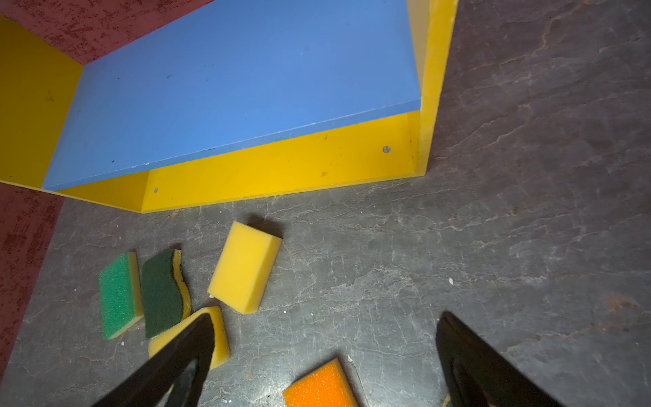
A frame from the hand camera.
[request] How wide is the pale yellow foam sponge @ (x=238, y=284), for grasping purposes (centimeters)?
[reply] 7.3 cm
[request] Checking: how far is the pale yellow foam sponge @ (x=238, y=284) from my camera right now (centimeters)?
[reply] 30.0 cm
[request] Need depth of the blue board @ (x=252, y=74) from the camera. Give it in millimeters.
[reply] 225 mm
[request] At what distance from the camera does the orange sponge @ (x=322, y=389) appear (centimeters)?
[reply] 24.4 cm
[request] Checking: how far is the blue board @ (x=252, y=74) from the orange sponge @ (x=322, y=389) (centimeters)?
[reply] 31.2 cm
